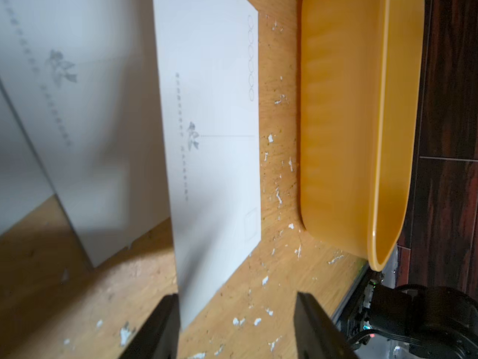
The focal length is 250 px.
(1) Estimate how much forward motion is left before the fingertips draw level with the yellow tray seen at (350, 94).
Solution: ~11.1 centimeters.
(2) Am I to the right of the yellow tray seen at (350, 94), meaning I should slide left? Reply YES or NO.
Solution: NO.
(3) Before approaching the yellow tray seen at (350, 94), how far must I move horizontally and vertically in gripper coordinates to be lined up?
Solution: Right 8.0 centimeters and up 5.1 centimeters.
